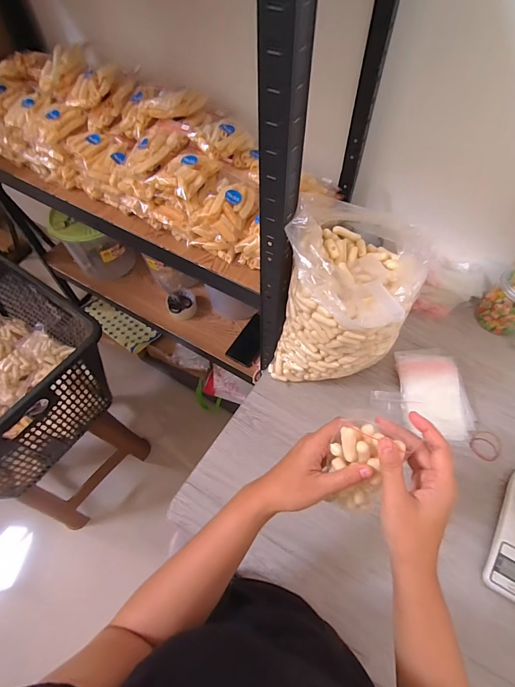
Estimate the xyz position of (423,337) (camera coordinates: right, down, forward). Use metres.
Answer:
(0.341, -0.012, 0.731)

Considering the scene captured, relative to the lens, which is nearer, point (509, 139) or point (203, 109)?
point (509, 139)

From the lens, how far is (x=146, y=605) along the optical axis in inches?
12.82

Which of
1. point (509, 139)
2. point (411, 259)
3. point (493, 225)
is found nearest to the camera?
point (411, 259)

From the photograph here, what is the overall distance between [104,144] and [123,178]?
11.5 centimetres

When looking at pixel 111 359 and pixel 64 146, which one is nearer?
pixel 64 146

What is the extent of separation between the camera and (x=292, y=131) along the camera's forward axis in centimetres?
39.7

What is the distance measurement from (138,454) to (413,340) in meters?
1.081

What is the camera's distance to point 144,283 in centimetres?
123.4

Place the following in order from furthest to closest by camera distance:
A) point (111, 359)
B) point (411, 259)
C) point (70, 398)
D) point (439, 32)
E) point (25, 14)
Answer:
point (111, 359) > point (25, 14) > point (70, 398) > point (439, 32) > point (411, 259)

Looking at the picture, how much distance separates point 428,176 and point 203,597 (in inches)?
29.94

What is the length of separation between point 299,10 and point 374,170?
0.438m

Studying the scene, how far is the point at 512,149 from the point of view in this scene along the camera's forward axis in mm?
587

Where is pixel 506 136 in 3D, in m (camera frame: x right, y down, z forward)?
(0.396, -0.329, 0.580)

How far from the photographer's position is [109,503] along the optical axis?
138.6 centimetres

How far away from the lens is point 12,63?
855 mm

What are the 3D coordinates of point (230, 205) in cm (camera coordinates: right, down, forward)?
(-4.9, -24.5, 63.7)

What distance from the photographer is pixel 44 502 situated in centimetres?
109.8

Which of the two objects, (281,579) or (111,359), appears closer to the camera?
(281,579)

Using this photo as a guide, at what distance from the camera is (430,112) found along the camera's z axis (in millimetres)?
605

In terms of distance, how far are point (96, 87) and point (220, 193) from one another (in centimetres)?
36.7

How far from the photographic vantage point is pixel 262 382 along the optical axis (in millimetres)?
653

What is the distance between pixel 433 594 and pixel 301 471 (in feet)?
0.468
